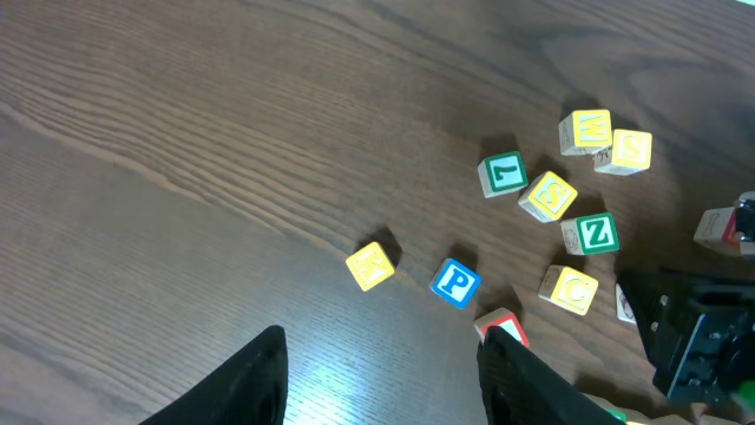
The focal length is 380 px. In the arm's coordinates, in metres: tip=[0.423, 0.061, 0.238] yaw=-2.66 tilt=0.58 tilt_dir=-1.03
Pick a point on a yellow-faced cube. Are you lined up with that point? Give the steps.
Yellow-faced cube: pixel (371, 266)
Going straight down, the gripper lands at: (389, 286)
Error right in the picture ≈ -0.014 m
Error up in the picture ≈ 0.018 m
Picture right, in the arm's axes = (cos(yaw), sin(yaw)) = (cos(-2.66), sin(-2.66)) = (-0.886, -0.463)
Picture up, in the arm's axes = (-sin(yaw), cos(yaw)) = (0.463, -0.886)
Move = error right · picture right + error up · picture up = -0.014 · (-0.886, -0.463) + 0.018 · (0.463, -0.886) = (0.021, -0.009) m
Target = tip + move = (0.423, 0.061) + (0.021, -0.009) = (0.444, 0.052) m
Distance to move = √(0.021² + (-0.009)²) = 0.023 m
Lined up (within 0.02 m)? 0.023 ≥ 0.02, so no
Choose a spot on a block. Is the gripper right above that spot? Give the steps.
Block: pixel (546, 200)
Going straight down, the gripper lands at: (389, 286)
Error right in the picture ≈ 0.127 m
Error up in the picture ≈ 0.072 m
Picture right, in the arm's axes = (cos(yaw), sin(yaw)) = (cos(-2.66), sin(-2.66)) = (-0.886, -0.463)
Picture up, in the arm's axes = (-sin(yaw), cos(yaw)) = (0.463, -0.886)
Move = error right · picture right + error up · picture up = 0.127 · (-0.886, -0.463) + 0.072 · (0.463, -0.886) = (-0.079, -0.123) m
Target = tip + move = (0.423, 0.061) + (-0.079, -0.123) = (0.344, -0.062) m
Distance to move = √((-0.079)² + (-0.123)²) = 0.146 m
Lined up (within 0.02 m)? 0.146 ≥ 0.02, so no
